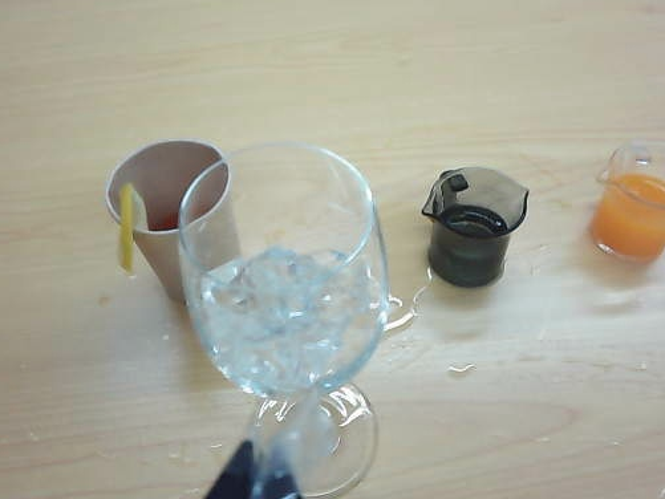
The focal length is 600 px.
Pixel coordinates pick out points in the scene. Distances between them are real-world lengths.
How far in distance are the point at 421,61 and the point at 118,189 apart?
0.33m

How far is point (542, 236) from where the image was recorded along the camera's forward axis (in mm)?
434

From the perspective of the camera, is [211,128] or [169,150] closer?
[169,150]

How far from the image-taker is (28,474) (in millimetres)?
347

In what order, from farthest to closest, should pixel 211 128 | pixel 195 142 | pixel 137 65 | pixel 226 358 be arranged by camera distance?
pixel 137 65, pixel 211 128, pixel 195 142, pixel 226 358

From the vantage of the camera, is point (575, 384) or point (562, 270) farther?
point (562, 270)

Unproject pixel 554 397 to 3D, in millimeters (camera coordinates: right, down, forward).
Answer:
(130, 87, 363)

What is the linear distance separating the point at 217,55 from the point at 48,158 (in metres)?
0.19

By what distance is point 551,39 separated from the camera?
574 mm

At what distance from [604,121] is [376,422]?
0.32 meters

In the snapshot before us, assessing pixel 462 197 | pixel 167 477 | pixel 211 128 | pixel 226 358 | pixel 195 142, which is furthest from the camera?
pixel 211 128

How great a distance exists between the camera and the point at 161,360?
38.6 cm

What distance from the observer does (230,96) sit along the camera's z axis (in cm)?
54.2

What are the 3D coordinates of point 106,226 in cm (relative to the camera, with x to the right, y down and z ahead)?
(-17.2, -1.8, 45.5)

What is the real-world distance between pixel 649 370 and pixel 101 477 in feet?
1.07

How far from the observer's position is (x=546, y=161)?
0.48 meters

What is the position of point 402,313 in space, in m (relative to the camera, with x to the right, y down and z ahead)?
(0.046, 0.042, 0.400)

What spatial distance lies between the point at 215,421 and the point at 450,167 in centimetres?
26.1

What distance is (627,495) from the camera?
32.9 cm

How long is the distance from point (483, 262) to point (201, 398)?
196 mm

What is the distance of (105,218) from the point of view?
0.46 meters

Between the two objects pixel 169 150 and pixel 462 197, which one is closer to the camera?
pixel 169 150

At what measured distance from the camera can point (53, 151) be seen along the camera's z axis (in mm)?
507
